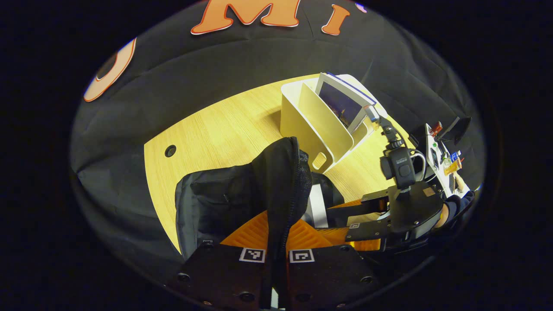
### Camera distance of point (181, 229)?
Judging by eye, point (181, 229) is 24.5 centimetres from the camera.

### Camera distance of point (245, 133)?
Judging by eye, point (245, 133) is 44.4 centimetres from the camera.

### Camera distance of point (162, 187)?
Judging by eye, point (162, 187) is 33.5 centimetres from the camera.

